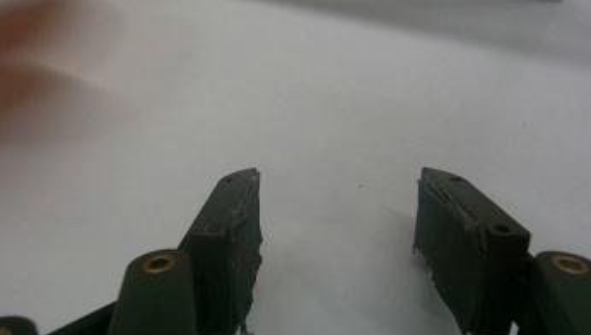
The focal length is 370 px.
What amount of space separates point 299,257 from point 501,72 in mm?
108

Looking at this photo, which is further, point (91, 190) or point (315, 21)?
point (315, 21)

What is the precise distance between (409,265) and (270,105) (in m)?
0.086

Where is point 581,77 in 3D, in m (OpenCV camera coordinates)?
(0.108, -0.034, 0.137)

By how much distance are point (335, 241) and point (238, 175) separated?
0.042 metres

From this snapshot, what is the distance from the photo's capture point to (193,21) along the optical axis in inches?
8.08

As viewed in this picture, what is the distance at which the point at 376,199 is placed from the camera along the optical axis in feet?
0.408

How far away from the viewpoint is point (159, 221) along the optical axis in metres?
0.135

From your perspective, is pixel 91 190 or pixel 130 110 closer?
pixel 91 190

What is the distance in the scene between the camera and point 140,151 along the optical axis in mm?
157

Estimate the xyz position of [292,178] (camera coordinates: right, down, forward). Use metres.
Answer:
(-0.001, 0.004, 0.135)

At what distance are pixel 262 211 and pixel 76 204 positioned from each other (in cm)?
7.6

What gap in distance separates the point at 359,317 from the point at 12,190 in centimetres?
15.0

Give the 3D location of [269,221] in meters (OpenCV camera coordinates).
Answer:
(-0.009, 0.018, 0.127)

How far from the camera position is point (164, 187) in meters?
0.144

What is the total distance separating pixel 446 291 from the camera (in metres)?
0.079

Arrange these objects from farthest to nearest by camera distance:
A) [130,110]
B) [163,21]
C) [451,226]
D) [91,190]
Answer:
[163,21] → [130,110] → [91,190] → [451,226]

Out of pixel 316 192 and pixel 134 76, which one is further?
pixel 134 76

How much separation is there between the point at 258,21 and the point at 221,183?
0.129m

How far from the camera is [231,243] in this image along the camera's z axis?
0.070 meters

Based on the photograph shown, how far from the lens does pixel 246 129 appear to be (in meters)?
0.153

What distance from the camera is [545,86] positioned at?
13.8 cm

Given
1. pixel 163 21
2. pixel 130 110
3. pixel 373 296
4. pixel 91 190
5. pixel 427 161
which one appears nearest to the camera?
pixel 373 296
